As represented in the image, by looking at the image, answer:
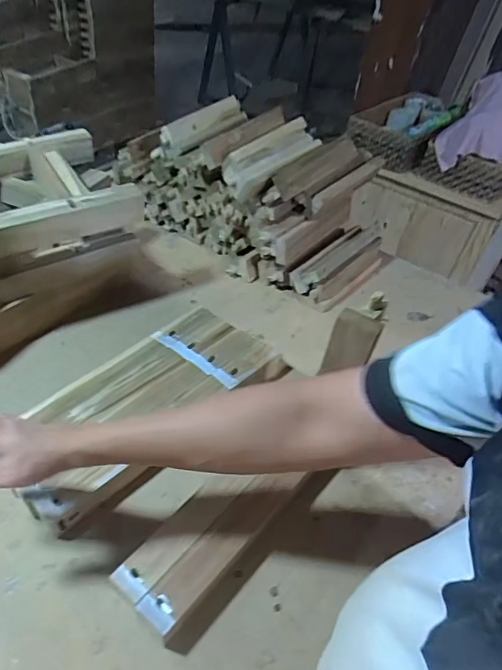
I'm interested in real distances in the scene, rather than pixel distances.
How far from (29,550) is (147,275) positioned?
0.611 meters

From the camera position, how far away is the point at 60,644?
1.497 feet

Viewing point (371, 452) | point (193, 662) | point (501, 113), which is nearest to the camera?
point (371, 452)

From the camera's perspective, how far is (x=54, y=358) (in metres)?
0.822

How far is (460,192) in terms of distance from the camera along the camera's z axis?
5.534 feet

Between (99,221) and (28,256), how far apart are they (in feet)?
0.428

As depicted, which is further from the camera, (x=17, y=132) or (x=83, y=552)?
(x=17, y=132)

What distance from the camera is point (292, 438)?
428 millimetres

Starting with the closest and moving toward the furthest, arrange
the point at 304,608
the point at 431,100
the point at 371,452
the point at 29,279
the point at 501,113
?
the point at 371,452 → the point at 304,608 → the point at 29,279 → the point at 501,113 → the point at 431,100

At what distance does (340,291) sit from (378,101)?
49.11 inches

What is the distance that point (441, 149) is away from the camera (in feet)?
5.254

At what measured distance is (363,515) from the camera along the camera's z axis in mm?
644

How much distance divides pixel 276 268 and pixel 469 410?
0.648 meters

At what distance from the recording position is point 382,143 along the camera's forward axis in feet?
5.741

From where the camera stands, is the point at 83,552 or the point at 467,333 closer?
the point at 467,333

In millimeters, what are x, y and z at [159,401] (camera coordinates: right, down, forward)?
(-144, 104, 692)

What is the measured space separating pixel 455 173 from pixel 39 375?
1.406m

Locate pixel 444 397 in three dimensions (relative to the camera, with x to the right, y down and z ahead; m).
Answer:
(0.128, 0.048, 0.350)

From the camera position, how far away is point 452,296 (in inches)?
39.24

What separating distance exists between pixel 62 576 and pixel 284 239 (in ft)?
2.145

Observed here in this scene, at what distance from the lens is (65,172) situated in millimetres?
872

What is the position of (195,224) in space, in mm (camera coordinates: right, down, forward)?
(-135, -230, 1071)

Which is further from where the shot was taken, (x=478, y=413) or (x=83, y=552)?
(x=83, y=552)
